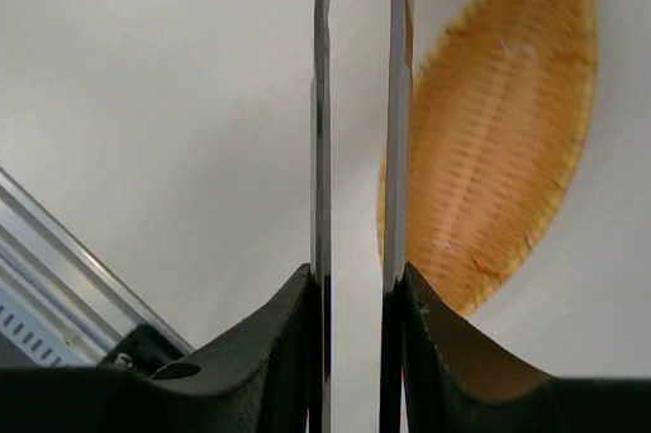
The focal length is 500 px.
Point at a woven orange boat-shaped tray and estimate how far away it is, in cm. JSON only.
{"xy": [505, 82], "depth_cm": 29.3}
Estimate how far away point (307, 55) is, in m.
0.313
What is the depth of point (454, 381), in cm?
6.7
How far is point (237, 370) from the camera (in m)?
0.073
